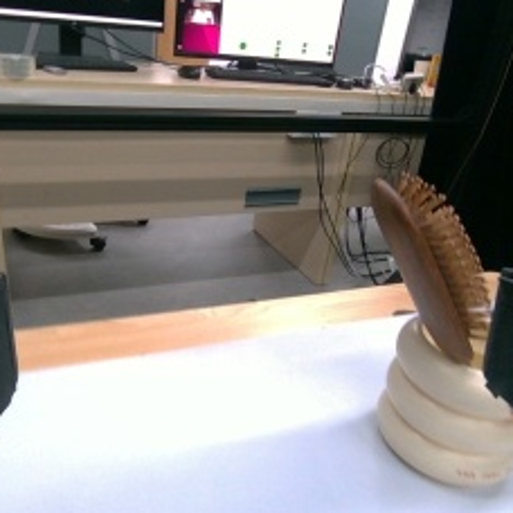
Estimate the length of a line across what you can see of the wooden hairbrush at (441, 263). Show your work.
True size ≈ 4.3 cm
Opposite edges: (406, 280), (473, 250)
Size in pixels = sqrt((473 - 406)^2 + (280 - 250)^2) = 73 px
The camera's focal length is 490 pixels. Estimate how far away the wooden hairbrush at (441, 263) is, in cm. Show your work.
Distance = focal length * true size / size in pixels = 490 * 4.3 / 73 = 28.9 cm
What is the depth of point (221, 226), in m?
2.364
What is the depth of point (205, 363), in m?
0.466
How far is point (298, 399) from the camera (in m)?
0.429
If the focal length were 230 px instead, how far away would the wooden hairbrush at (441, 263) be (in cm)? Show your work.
Distance = focal length * true size / size in pixels = 230 * 4.3 / 73 = 13.5 cm
